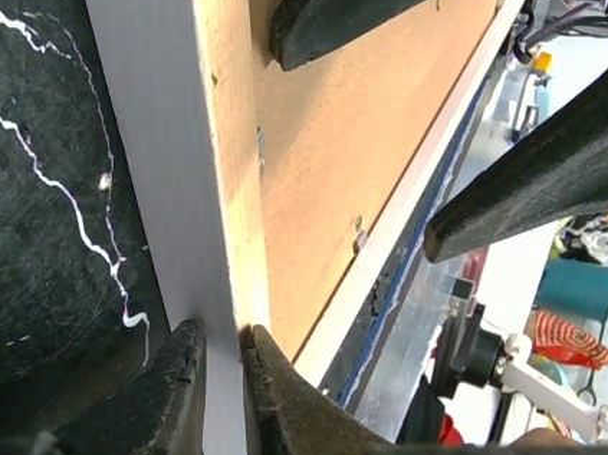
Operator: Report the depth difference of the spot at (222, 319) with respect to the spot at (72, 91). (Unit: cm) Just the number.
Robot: 3.8
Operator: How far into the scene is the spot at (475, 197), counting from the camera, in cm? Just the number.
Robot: 10.6
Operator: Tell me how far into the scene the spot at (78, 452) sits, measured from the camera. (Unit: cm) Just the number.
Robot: 7.0
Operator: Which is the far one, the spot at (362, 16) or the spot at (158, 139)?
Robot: spot at (362, 16)
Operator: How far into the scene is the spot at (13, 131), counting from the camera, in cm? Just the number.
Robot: 8.7
